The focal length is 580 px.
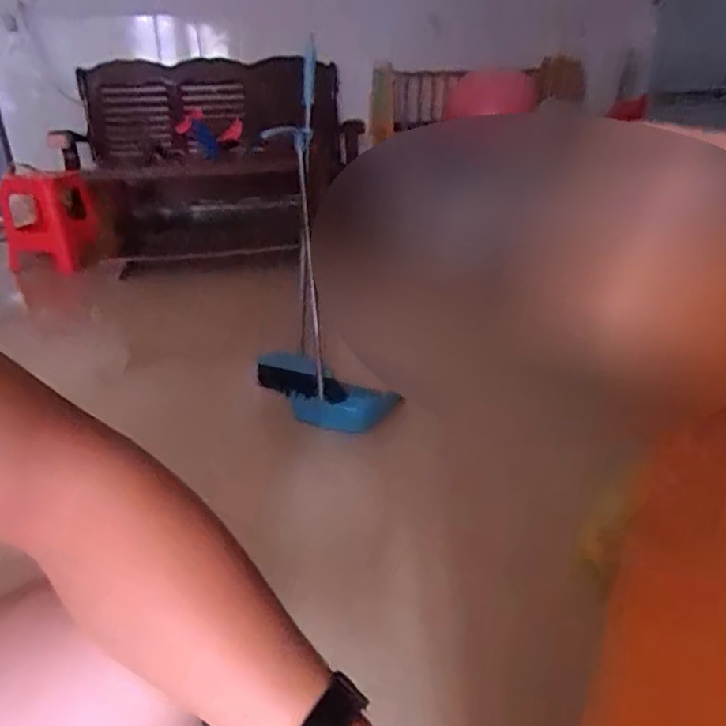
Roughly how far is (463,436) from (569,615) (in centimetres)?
40.2

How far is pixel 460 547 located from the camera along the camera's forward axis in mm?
1236

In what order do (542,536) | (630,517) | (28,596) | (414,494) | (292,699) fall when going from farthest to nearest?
(414,494) > (542,536) > (630,517) > (28,596) > (292,699)

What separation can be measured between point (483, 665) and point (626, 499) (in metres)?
0.460

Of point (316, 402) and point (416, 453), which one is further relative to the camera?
point (316, 402)

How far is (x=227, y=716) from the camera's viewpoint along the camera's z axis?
297mm

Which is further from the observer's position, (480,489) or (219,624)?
(480,489)

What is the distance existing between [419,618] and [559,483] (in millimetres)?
437

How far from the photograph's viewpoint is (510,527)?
1.181m

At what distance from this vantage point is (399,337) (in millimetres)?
1459

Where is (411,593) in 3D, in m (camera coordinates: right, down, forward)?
(0.108, 0.510, 1.271)

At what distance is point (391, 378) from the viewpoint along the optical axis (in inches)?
57.81

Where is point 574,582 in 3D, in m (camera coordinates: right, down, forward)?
(0.409, 0.424, 1.111)

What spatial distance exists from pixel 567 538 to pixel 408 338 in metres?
0.587

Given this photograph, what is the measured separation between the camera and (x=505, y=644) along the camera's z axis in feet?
3.830

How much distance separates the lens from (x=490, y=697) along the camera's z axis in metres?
1.154

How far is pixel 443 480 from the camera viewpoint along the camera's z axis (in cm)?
127.0

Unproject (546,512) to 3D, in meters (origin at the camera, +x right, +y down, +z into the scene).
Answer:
(0.362, 0.295, 1.138)

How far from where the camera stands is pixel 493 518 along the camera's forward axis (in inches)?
47.29

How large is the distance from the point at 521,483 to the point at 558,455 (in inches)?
3.86

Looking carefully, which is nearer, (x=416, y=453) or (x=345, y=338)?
(x=416, y=453)

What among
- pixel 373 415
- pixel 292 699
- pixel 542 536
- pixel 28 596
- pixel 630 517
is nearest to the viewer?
pixel 292 699

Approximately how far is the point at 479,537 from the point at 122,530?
102.6cm
